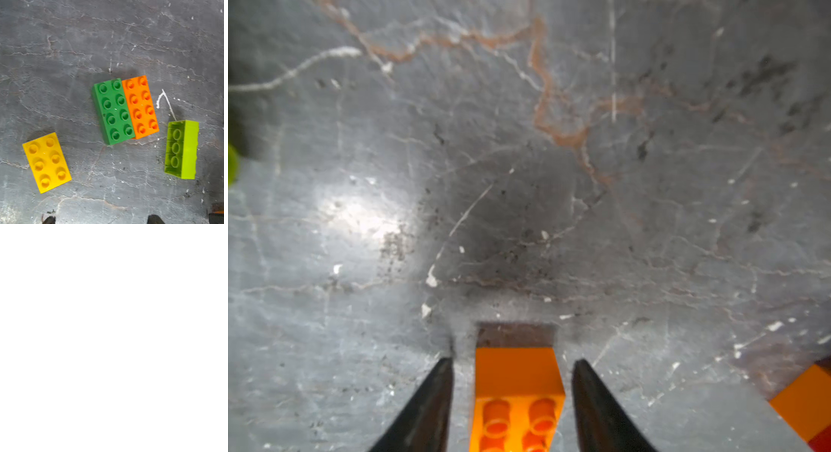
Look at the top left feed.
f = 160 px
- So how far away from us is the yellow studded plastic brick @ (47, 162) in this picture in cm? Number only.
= 15.8
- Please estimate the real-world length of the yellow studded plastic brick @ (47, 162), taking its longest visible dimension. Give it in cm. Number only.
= 4.8
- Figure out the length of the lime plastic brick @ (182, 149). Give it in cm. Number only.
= 6.4
